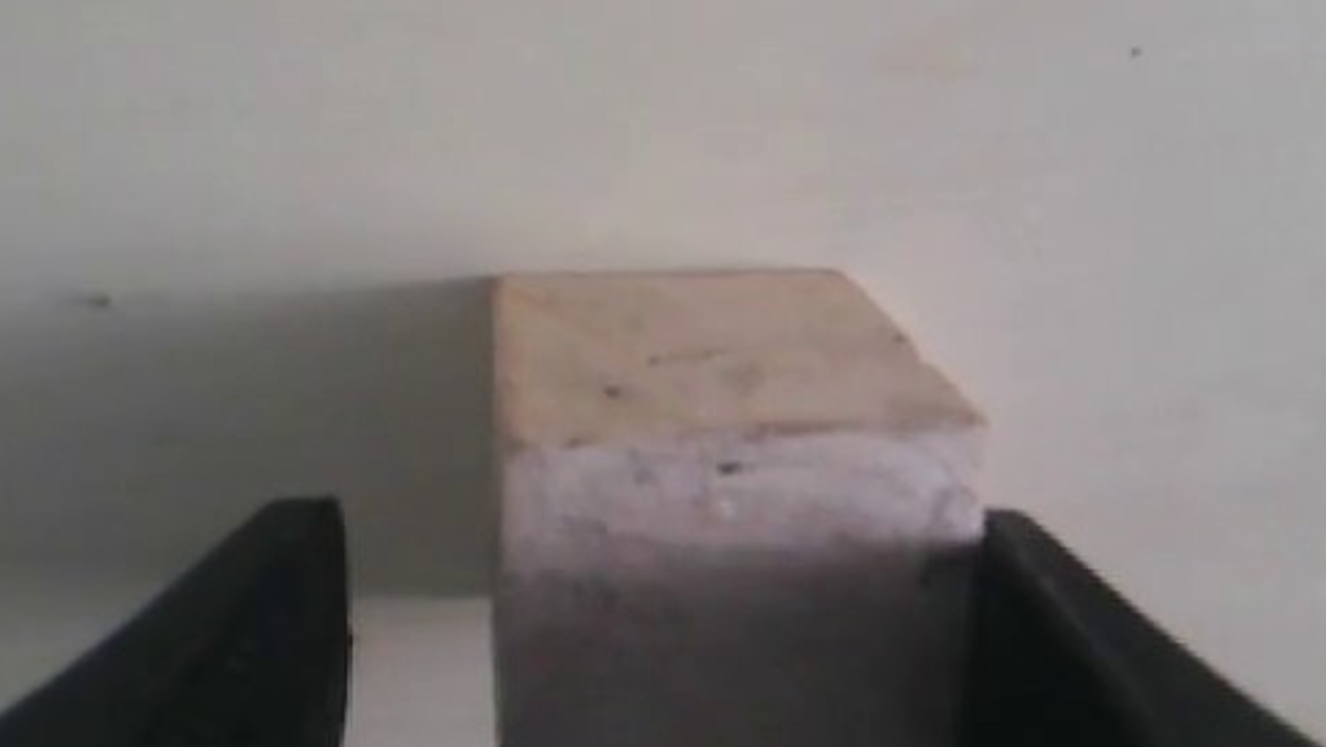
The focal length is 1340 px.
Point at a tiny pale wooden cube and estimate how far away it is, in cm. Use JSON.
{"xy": [745, 513], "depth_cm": 10.8}
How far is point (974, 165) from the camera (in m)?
0.15
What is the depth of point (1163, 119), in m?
0.15
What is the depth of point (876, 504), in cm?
10.9
